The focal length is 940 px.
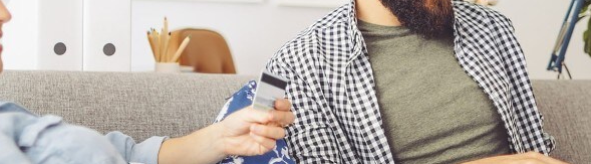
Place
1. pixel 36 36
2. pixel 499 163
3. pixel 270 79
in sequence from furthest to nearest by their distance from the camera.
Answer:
pixel 36 36
pixel 499 163
pixel 270 79

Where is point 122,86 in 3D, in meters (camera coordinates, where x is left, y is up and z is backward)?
(0.29, -0.01, -1.60)

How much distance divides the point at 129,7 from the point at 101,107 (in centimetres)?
47

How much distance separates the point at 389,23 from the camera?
175 centimetres

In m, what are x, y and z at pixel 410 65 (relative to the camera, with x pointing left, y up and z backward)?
(-0.21, 0.03, -1.68)

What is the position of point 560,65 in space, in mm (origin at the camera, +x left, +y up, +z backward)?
(-633, 38, -2246)

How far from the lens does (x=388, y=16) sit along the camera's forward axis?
1.74 meters

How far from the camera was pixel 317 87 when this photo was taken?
155 cm

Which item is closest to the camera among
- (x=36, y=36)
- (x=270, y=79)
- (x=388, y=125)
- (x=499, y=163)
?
(x=270, y=79)

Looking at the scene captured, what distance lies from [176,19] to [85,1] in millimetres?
2000

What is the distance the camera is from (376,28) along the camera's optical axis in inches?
68.2

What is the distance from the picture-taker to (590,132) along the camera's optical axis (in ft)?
6.02

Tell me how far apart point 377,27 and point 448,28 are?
131 millimetres

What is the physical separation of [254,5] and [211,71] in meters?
0.76

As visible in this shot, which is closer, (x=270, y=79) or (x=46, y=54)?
(x=270, y=79)

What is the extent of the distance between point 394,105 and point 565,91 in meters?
0.46

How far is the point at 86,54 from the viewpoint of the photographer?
6.38 feet

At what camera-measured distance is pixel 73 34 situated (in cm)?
193

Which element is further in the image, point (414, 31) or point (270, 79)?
point (414, 31)

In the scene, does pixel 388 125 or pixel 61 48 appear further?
pixel 61 48

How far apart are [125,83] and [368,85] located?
414 millimetres

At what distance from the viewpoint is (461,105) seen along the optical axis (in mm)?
1627

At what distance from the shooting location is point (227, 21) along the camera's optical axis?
4.00 meters
